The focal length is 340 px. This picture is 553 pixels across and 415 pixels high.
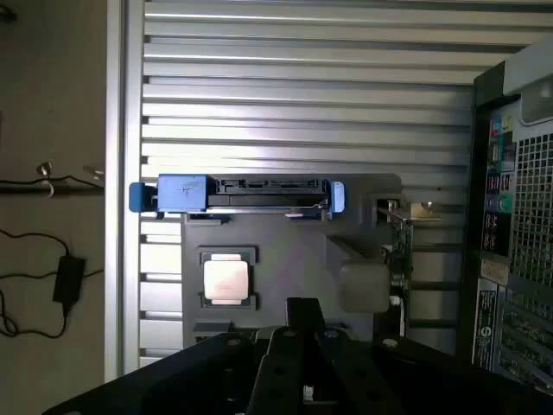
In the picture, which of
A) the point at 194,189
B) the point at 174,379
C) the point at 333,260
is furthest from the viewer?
the point at 333,260

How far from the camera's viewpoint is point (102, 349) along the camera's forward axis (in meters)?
1.229

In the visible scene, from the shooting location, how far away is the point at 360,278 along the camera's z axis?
19.7 cm

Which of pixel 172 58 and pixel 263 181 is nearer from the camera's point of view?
pixel 263 181

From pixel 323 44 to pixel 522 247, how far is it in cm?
25.6

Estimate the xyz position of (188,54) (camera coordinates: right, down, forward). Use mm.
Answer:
(-88, -158, 341)

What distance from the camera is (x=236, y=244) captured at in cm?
33.7

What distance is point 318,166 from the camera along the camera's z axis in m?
0.343

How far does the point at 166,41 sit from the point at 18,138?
122.3cm

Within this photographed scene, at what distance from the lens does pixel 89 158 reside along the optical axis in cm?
122.1

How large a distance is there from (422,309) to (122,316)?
1.028ft

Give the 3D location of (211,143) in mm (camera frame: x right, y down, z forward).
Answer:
(-65, -69, 344)

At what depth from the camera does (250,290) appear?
0.332m

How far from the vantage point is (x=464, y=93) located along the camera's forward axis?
1.104 ft

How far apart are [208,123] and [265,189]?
7.28 inches

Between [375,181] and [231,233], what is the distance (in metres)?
0.151

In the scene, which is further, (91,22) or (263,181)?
(91,22)

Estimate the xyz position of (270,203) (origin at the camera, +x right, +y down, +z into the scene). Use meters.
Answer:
(-0.003, -0.004, 0.186)

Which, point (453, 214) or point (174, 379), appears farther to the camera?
point (453, 214)

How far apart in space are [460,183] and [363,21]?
190 mm

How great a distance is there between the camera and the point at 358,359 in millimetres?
91

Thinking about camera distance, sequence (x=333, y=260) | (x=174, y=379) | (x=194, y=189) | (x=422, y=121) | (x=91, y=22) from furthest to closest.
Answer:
(x=91, y=22), (x=422, y=121), (x=333, y=260), (x=194, y=189), (x=174, y=379)

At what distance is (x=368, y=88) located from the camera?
339 mm
